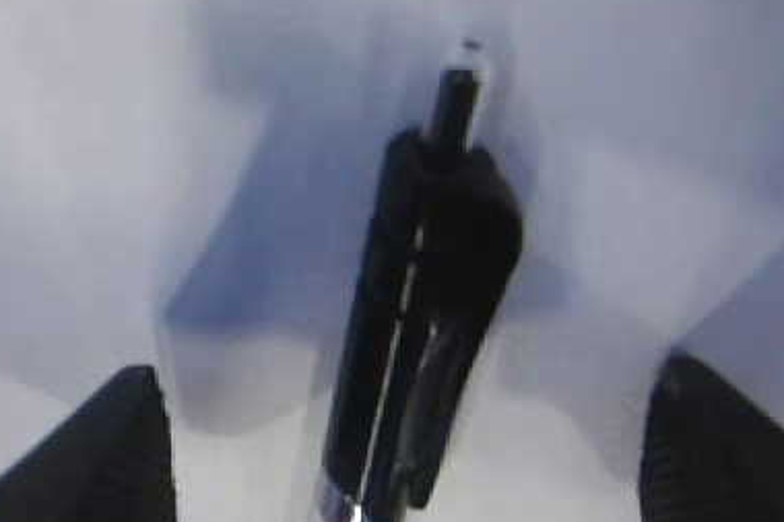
**fingertips to the pen near [403, 380], full move in tool frame pls
Use centimeters. Leave out the unit. Use signs: + is right and down and forward.**
0.0, -0.7, -0.7

